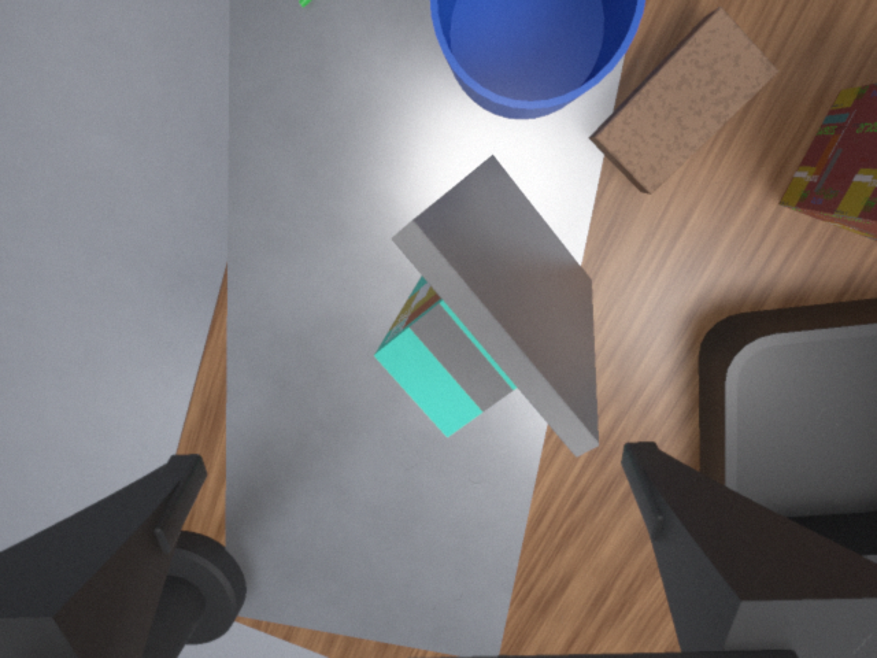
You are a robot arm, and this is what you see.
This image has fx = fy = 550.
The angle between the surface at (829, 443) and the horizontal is 0 deg.
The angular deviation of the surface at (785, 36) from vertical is 90 deg.
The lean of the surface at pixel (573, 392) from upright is 11 deg.
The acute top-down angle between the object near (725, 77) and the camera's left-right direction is 47 deg.
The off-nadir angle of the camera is 18 deg.
